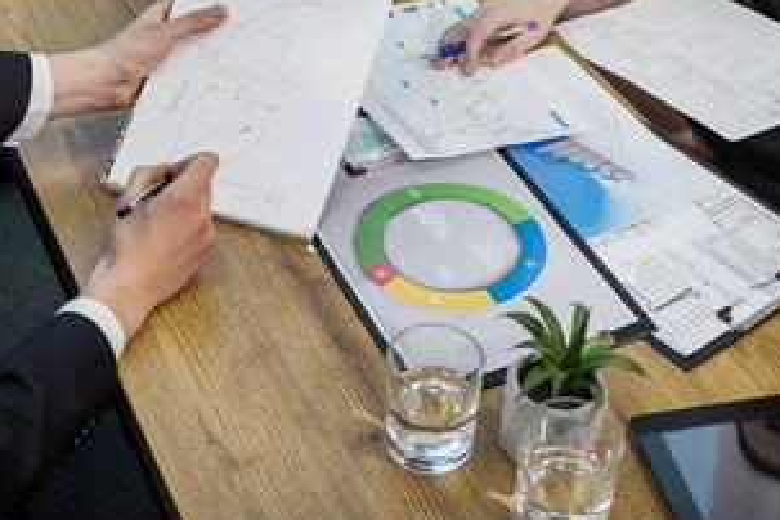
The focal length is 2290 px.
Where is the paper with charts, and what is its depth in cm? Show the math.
Location: (459, 253)
Edges: (325, 214), (644, 317)
Size in pixels = √((644 - 325)² + (317 - 214)²) = 335 px
True size ≈ 30.5 cm
Depth = focal length · true size / size in pixels = 2290 · 30.5 / 335 = 208.5 cm
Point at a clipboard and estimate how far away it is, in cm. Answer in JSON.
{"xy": [729, 312], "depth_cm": 203.1}
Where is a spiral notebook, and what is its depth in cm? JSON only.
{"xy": [266, 70], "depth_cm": 220.3}
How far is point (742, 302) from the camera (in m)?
2.042
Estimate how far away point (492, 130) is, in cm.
221.4
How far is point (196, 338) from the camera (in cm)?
200.5
